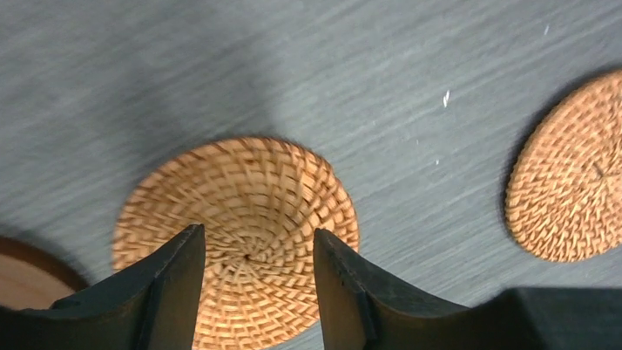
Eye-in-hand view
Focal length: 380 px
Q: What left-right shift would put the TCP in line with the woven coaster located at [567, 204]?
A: 157 mm to the right
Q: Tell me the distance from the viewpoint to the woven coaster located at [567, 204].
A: 189 mm
